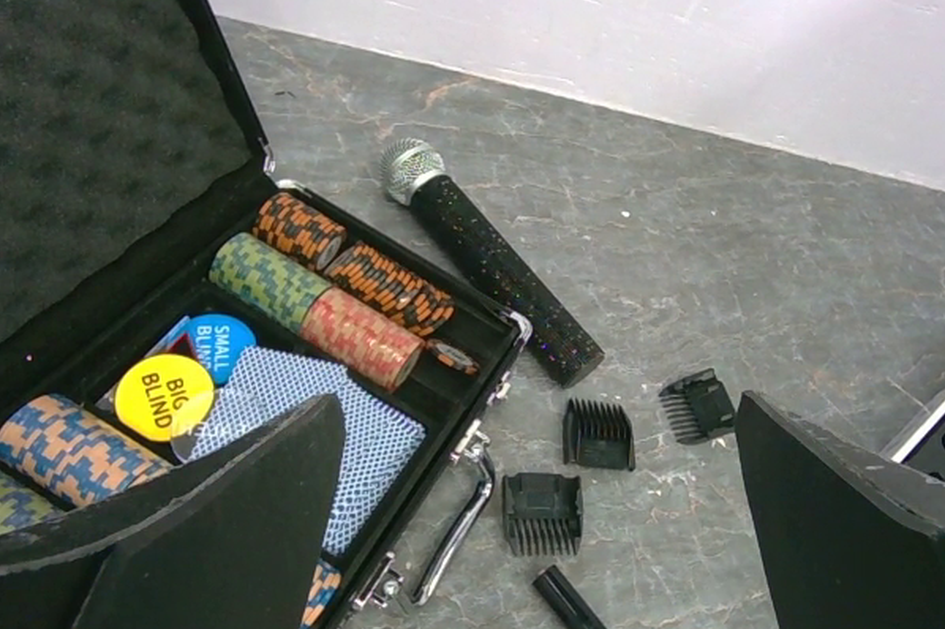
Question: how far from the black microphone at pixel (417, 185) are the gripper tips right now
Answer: 39.3 centimetres

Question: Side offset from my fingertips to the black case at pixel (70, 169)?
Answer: Left by 25.3 centimetres

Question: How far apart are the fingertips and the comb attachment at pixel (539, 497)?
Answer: 29.3 centimetres

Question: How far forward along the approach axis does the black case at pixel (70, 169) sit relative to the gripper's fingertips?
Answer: 21.7 centimetres

